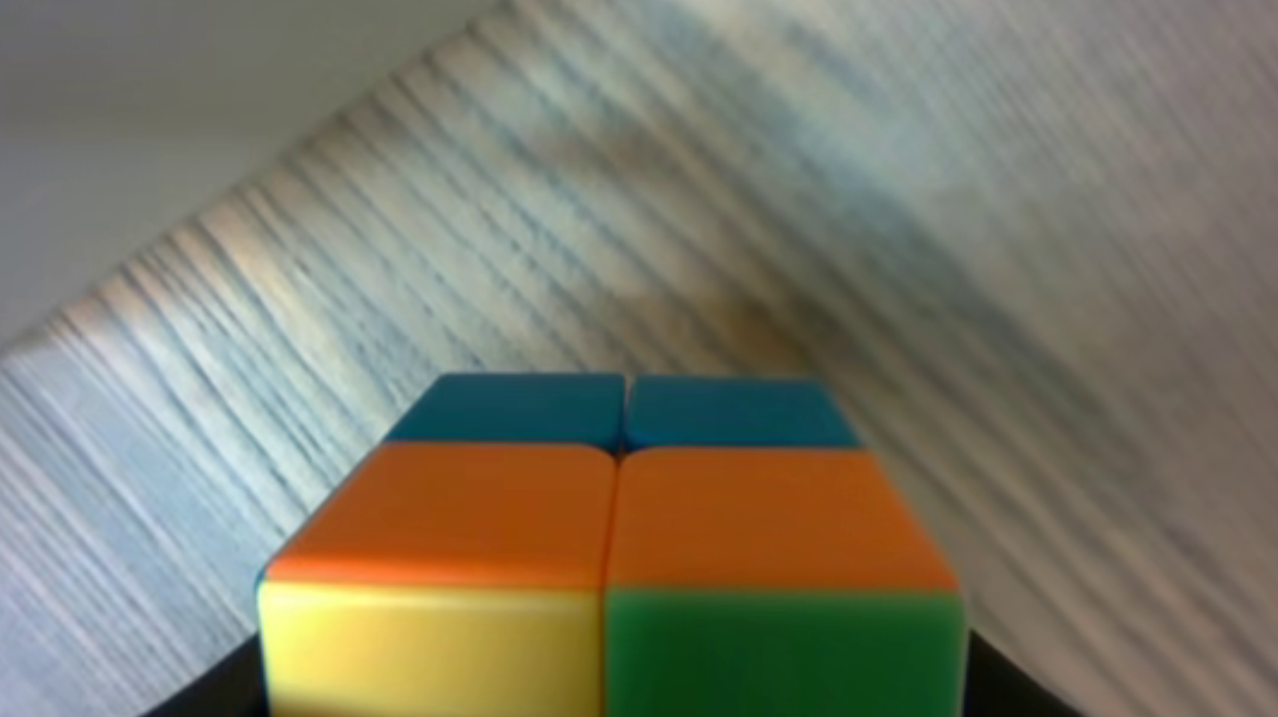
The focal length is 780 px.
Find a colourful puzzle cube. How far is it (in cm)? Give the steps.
Pixel: (787, 607)
Edge pixels: (607, 593), (960, 593)
Size in the image = 960 - 607 = 353 px
Actual size ≈ 2.5 cm
Depth = focal length × actual size / size in the image = 780 × 2.5 / 353 = 5.5 cm
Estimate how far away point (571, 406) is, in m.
0.091
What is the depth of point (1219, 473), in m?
0.162
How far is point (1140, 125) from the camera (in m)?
0.151
